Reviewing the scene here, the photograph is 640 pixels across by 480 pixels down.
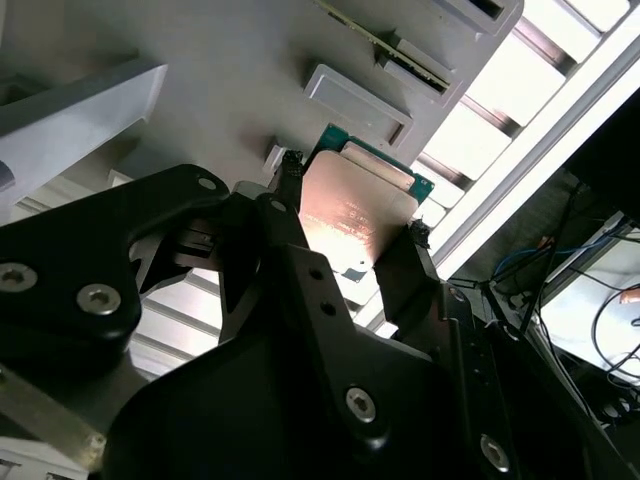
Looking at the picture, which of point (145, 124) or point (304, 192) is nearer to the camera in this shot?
point (304, 192)

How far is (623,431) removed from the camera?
162.5cm

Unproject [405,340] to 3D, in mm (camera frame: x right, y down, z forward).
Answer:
(26, 31, 119)

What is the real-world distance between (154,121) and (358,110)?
113 mm

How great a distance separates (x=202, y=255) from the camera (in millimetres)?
106

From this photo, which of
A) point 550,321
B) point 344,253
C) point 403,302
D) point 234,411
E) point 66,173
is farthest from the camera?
point 550,321

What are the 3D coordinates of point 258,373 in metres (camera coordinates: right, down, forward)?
(-0.010, 0.023, 0.068)

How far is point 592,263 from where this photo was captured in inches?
44.97

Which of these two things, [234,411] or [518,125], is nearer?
[234,411]

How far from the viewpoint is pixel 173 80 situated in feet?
0.681

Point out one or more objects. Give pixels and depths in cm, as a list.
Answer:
- small square silver-topped cpu (355, 225): 14.7 cm

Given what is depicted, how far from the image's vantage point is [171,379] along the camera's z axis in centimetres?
6.1

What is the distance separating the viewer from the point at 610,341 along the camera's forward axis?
4.330 ft

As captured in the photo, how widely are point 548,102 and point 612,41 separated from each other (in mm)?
38

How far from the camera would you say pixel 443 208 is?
25.5cm

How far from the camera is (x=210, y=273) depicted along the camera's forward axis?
0.286 metres

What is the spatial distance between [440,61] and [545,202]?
1186 mm

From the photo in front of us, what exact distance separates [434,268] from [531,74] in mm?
145
